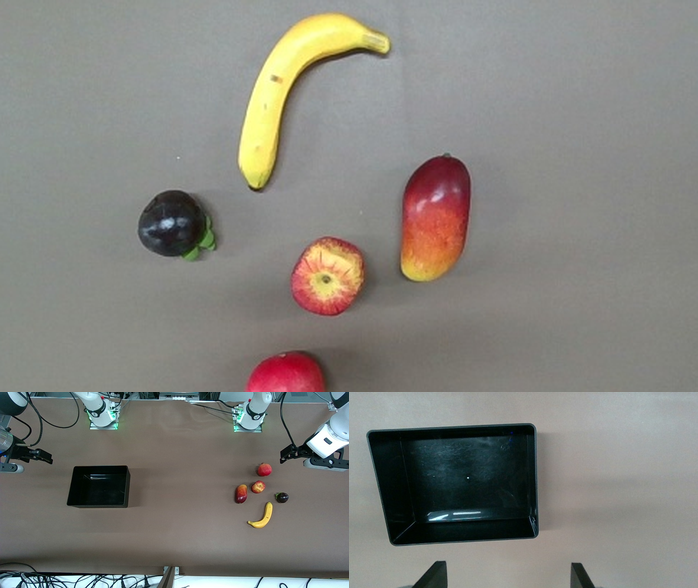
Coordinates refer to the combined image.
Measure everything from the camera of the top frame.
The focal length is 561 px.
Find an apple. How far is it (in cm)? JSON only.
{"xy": [327, 277], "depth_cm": 51.0}
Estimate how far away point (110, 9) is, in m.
0.526
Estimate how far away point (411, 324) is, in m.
0.580
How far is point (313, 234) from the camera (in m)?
0.564
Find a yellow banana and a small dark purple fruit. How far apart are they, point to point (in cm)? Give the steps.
Yellow banana: at (283, 87), depth ≈ 51.3 cm
Small dark purple fruit: at (173, 224), depth ≈ 50.9 cm
Gap across the image ≈ 16.0 cm
Depth gap = 51.3 − 50.9 = 0.4 cm
Total distance = √(gap across the image² + depth gap²) = √(16.0² + 0.4²) = 16.0 cm
